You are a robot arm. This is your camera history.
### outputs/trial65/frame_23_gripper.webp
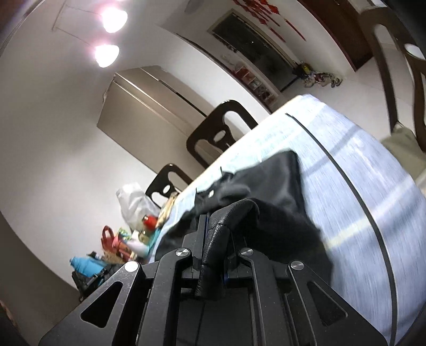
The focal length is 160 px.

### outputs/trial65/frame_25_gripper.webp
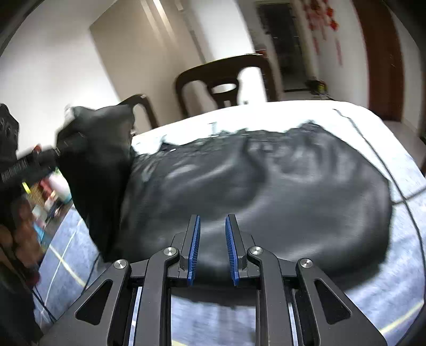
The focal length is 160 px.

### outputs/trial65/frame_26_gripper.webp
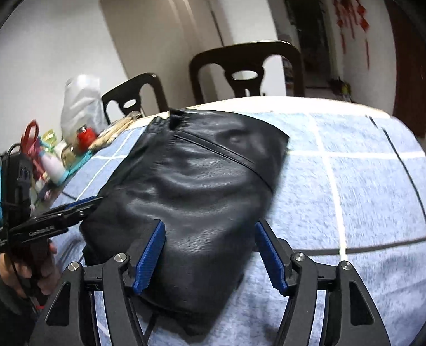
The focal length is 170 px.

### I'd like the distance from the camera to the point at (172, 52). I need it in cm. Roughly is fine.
82 centimeters

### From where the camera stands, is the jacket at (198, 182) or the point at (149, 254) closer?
the point at (149, 254)

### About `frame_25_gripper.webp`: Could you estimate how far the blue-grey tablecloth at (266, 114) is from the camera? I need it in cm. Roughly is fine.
39 centimeters

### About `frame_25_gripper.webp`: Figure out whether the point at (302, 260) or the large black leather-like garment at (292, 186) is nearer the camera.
the point at (302, 260)

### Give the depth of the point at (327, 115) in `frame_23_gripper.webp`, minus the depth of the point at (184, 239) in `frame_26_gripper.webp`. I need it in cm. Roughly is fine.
18 centimeters

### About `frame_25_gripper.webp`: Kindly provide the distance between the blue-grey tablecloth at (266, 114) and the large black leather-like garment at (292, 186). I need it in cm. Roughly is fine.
27 centimeters

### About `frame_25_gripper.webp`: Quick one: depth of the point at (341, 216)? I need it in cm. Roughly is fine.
13 centimeters

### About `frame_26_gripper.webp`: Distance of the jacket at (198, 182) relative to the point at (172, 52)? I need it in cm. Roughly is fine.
102 centimeters

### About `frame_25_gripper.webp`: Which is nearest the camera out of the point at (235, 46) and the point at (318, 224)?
the point at (318, 224)

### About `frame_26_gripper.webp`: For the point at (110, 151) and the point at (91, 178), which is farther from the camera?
the point at (110, 151)

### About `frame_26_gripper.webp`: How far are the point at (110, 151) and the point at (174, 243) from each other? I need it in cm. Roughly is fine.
46 centimeters

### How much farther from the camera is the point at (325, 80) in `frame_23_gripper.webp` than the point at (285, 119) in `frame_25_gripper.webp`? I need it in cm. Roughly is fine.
137 centimeters

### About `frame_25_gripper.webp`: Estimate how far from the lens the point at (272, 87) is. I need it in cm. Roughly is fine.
47 centimeters

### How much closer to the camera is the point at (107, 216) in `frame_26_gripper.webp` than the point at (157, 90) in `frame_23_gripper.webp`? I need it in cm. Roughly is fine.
108 centimeters

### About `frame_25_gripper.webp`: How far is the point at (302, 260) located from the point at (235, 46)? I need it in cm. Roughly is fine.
190 centimeters

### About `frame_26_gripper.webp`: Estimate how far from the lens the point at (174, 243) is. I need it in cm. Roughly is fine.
11 centimeters

